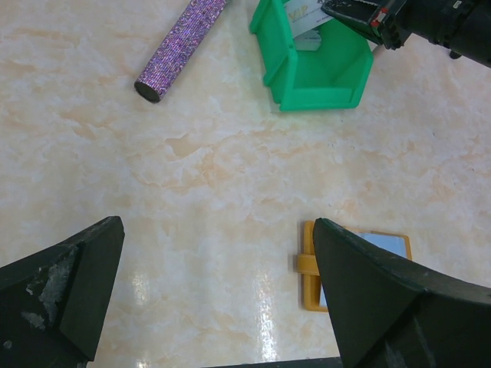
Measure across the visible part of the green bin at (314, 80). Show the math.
Actual size: about 14.2 cm
Opposite edges: (262, 55), (372, 55)
Apparent size = 372 - 262 = 110 px
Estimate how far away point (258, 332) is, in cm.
35.7
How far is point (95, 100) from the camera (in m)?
0.391
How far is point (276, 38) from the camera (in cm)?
42.6
